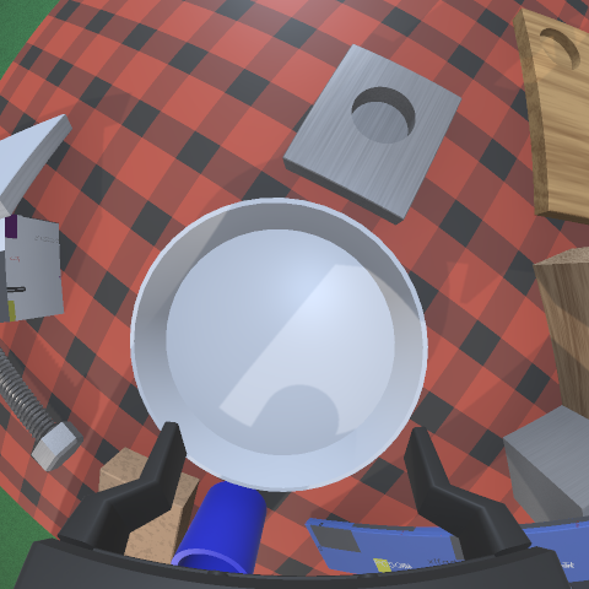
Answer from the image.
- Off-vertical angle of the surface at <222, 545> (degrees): 0°
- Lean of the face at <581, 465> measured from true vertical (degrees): 0°
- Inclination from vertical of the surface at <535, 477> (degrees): 0°
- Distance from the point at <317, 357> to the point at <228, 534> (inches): 4 inches
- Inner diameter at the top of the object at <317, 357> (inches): 5 inches
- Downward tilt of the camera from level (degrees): 85°
